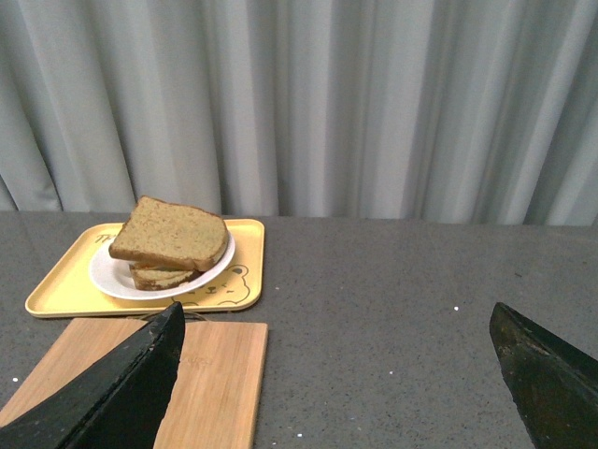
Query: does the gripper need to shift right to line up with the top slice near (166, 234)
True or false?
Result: false
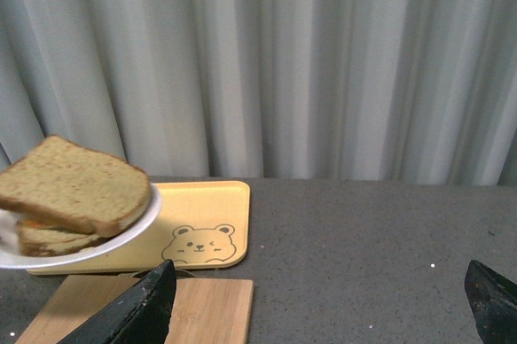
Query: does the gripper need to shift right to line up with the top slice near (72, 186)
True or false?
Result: false
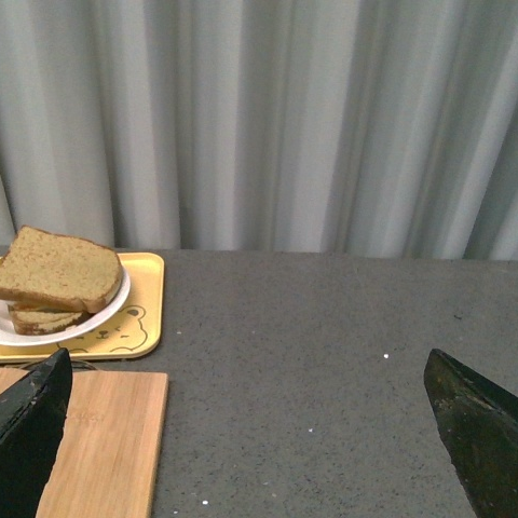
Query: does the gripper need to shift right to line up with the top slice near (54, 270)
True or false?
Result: false
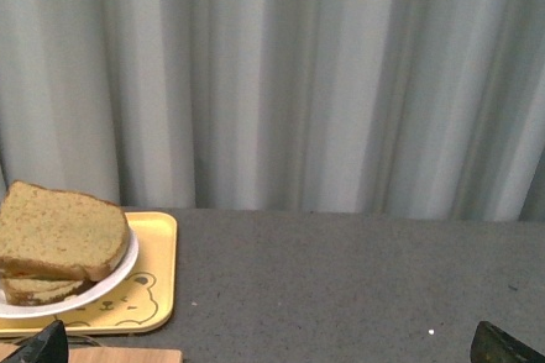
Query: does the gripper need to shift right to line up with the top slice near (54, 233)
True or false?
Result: false
